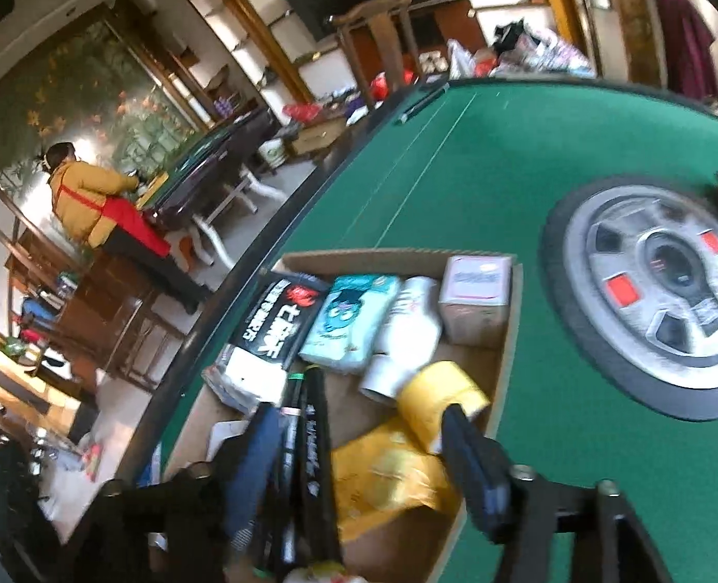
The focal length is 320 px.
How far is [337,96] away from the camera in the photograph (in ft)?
7.380

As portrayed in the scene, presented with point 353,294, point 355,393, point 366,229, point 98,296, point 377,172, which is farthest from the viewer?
point 98,296

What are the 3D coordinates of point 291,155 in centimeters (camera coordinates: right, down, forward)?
(-61.7, -126.4, 271.0)

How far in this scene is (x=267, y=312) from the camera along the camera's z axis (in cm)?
22.1

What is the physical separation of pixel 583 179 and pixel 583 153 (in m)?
0.053

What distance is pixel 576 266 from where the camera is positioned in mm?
184

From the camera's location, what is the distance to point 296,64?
2.225m

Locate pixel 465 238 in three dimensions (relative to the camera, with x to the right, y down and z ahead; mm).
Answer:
(86, -44, 247)

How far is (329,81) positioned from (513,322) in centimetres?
285.1

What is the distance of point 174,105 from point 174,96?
11.0 centimetres

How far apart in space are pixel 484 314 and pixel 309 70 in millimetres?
2909

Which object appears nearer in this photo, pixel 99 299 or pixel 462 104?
pixel 462 104

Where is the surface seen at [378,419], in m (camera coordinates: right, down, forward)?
(0.012, 0.076, 0.177)

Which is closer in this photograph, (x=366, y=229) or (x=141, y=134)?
(x=366, y=229)

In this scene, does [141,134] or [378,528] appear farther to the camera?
[141,134]

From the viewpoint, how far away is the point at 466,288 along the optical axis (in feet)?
0.515

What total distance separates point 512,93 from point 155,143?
309.8 centimetres

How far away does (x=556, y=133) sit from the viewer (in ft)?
0.931

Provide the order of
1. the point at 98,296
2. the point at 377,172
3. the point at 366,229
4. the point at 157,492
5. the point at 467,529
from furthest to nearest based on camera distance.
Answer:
the point at 98,296 > the point at 377,172 > the point at 366,229 > the point at 467,529 > the point at 157,492

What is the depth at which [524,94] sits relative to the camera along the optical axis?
37.5 cm

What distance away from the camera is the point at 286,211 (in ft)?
1.349

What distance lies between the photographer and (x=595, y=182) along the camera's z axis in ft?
0.720

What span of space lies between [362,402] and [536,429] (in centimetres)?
10.7
